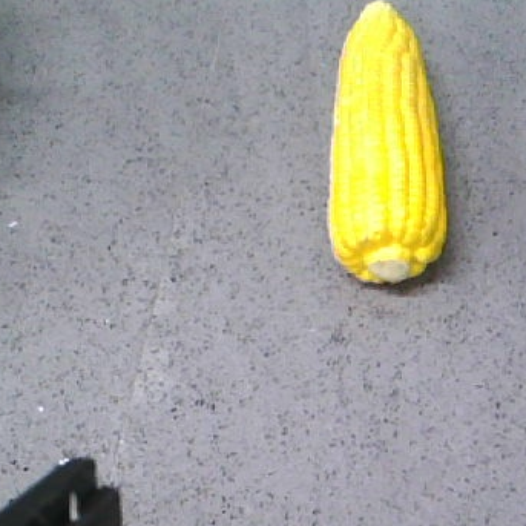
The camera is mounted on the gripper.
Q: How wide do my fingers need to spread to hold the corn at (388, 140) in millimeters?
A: Approximately 49 mm
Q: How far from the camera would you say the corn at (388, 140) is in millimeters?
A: Approximately 329 mm
